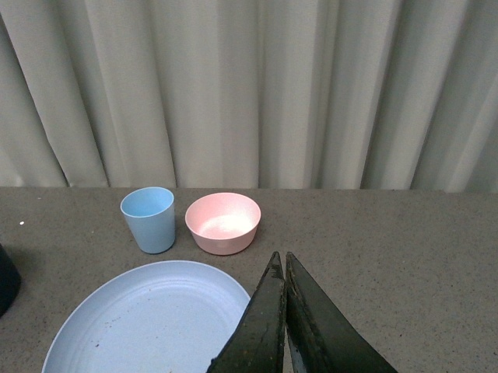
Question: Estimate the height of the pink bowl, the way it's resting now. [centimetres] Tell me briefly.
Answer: It's 4.7cm tall.

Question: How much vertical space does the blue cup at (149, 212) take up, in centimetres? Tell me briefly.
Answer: Its top is 8.4cm up.

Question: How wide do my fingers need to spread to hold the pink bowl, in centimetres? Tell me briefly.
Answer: Maybe 11.3cm.

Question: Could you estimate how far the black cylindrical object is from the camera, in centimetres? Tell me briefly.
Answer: That's 40.7cm.

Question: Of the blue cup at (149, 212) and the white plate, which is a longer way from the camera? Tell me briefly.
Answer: The blue cup is deeper.

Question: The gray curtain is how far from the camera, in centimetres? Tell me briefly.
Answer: Estimated at 56.4cm.

